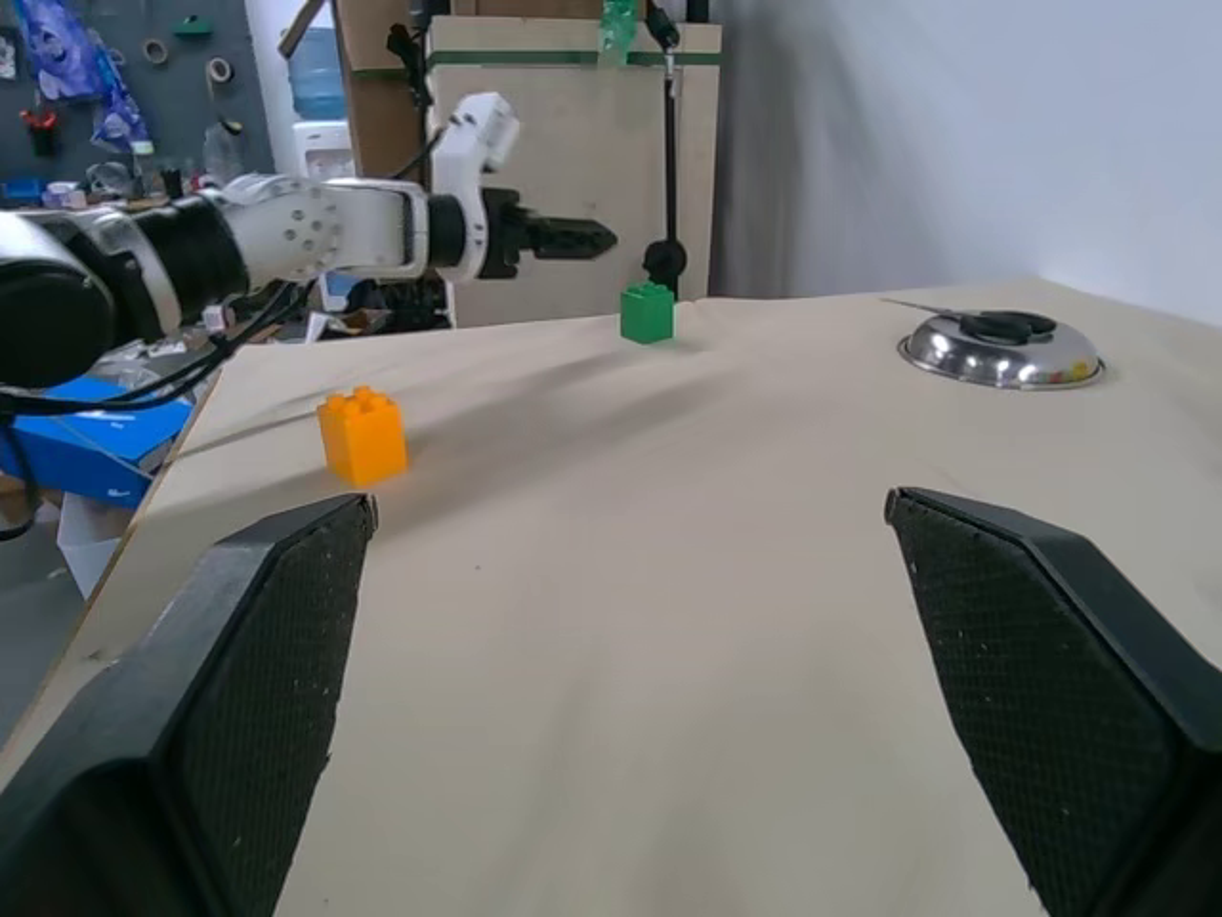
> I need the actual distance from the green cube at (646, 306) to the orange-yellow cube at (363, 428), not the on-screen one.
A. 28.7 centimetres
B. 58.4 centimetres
A. 28.7 centimetres
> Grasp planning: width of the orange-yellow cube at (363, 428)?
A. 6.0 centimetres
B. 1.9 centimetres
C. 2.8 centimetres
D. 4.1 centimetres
D. 4.1 centimetres
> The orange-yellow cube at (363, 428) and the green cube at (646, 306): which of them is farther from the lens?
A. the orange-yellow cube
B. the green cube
B. the green cube
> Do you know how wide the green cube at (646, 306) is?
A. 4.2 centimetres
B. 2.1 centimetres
A. 4.2 centimetres
